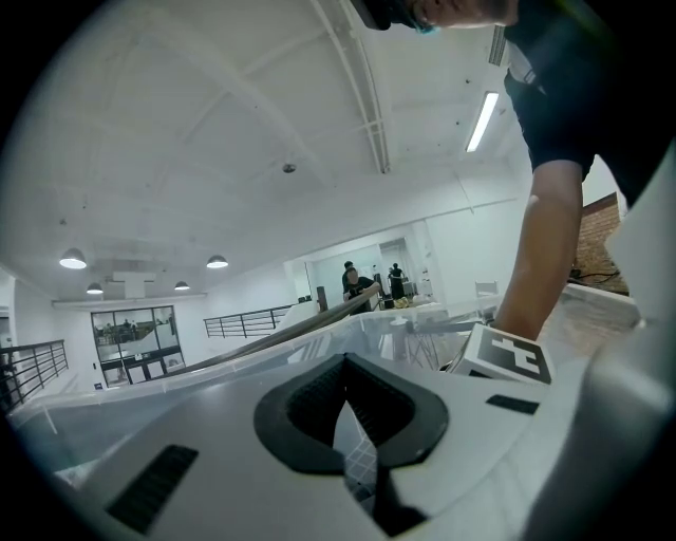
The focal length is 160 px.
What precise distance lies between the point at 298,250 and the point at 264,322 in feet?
8.346

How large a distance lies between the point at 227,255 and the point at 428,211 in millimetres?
5625

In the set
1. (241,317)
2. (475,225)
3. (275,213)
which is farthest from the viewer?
(241,317)

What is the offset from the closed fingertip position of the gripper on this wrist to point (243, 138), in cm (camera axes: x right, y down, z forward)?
(-145.5, -205.8, 165.6)

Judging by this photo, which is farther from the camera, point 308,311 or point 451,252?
point 308,311

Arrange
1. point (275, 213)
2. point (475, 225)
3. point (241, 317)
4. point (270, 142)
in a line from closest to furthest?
1. point (270, 142)
2. point (475, 225)
3. point (275, 213)
4. point (241, 317)

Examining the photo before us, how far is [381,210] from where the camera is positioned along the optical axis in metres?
3.114

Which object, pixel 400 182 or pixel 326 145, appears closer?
pixel 326 145

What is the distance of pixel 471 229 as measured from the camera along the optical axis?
258.3 cm

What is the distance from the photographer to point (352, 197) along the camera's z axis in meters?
3.291

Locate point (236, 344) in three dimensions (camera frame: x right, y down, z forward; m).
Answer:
(-3.740, 2.653, 4.876)

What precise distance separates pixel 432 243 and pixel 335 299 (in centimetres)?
343.7

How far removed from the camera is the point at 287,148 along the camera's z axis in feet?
7.241

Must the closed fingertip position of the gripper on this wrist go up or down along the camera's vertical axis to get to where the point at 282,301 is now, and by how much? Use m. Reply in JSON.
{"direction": "down", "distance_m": 0.790}

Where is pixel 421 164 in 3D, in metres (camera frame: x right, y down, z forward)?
(1.769, -2.315, 2.823)

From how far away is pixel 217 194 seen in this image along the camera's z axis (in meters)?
2.657

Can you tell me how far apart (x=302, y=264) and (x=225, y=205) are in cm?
293.1

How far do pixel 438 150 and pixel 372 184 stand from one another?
1.626m

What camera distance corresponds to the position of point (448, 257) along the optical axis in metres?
2.764

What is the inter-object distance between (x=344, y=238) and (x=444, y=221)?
6.790 feet

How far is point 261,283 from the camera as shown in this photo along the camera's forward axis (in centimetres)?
448.2

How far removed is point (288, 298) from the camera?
4.243m

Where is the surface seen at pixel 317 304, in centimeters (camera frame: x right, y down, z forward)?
(-53.7, 80.2, 378.3)

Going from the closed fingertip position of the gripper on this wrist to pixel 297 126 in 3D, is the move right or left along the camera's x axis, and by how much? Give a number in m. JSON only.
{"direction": "left", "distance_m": 0.641}

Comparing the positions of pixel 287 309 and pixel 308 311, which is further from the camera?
pixel 287 309

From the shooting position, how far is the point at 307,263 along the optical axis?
540.4cm

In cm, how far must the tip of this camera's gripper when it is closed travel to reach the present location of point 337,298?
518.9
